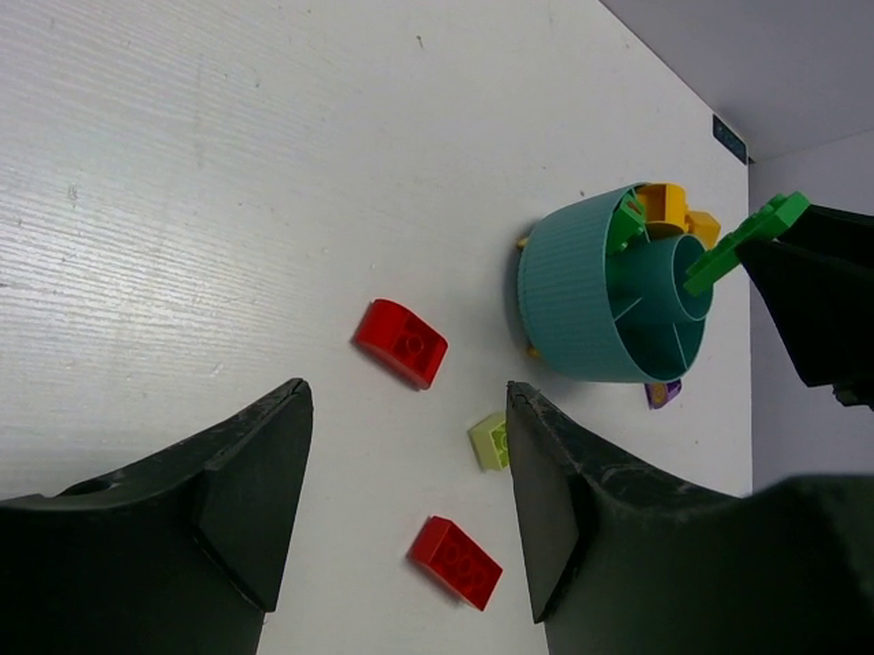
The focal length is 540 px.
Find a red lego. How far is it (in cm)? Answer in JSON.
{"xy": [454, 558], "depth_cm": 34.9}
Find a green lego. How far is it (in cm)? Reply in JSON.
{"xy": [781, 212], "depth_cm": 25.6}
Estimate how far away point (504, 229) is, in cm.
43.3
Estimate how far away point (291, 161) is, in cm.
32.1
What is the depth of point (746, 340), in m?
0.716
